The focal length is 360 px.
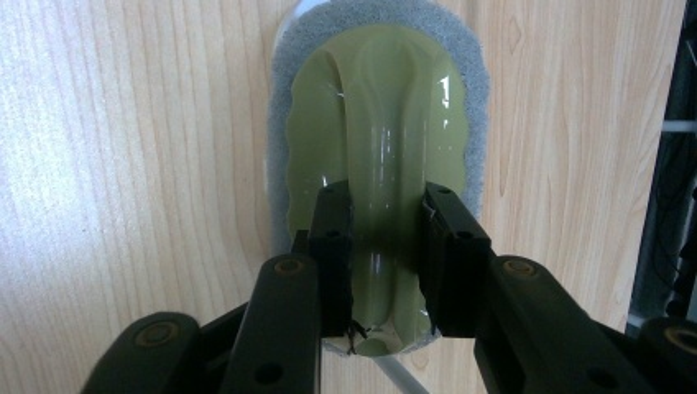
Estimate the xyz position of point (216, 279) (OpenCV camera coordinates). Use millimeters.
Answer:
(-63, 40, 171)

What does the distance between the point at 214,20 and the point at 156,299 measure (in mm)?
125

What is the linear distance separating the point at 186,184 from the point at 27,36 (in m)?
0.07

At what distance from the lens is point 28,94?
128mm

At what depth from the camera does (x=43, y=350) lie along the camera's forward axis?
0.480 ft

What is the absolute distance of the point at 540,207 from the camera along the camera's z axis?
0.860 ft

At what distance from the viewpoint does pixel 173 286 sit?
6.42 inches

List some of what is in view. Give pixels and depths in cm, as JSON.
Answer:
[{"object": "pale green scrubber", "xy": [373, 105], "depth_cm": 9.2}]

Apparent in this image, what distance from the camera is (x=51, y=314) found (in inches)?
5.71

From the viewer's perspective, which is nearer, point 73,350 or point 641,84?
point 73,350

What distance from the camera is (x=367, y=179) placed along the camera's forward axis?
9.3 cm

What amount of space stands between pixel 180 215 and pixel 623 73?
326mm

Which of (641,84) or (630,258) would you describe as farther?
(630,258)

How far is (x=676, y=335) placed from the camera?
2.29 inches

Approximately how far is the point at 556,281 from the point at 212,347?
65 mm

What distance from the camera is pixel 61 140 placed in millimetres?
135

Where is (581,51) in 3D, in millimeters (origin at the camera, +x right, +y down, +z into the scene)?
(162, -101, 246)
